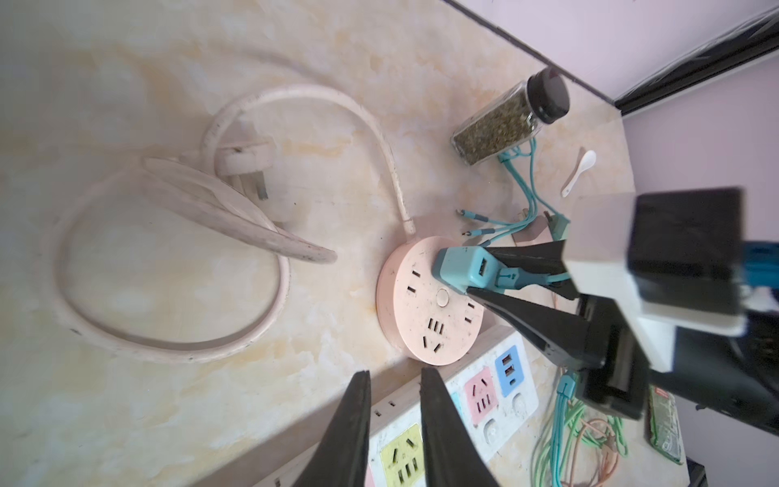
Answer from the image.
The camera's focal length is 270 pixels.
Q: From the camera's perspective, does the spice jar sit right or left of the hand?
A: Right
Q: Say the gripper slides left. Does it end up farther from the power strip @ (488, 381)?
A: Yes
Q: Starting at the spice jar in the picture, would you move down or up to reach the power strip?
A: Down
